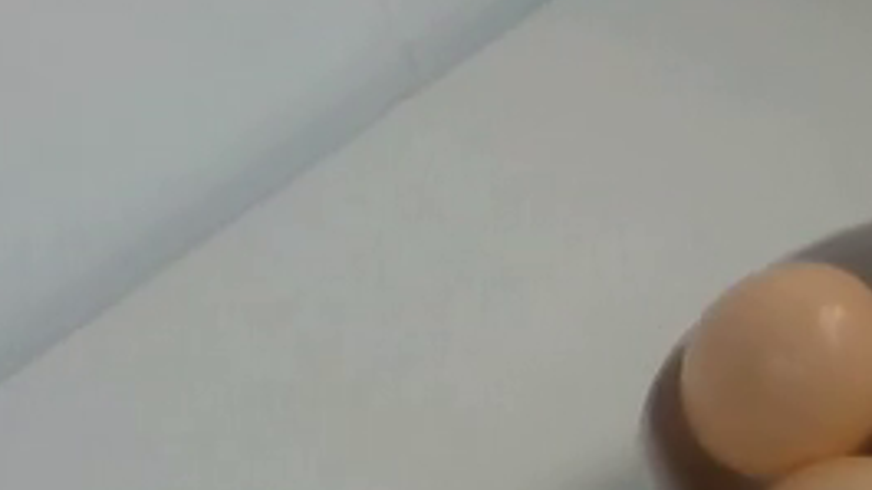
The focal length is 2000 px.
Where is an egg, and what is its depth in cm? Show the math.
Position in the image: (791, 356)
Edges: (758, 273), (819, 457)
Size in pixels = sqrt((819 - 758)**2 + (457 - 273)**2) = 194 px
Physical size ~ 4.2 cm
Depth = focal length * physical size / size in pixels = 2000 * 4.2 / 194 = 43.3 cm
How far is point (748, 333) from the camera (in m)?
0.418
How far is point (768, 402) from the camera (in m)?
0.412
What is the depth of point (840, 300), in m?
0.418
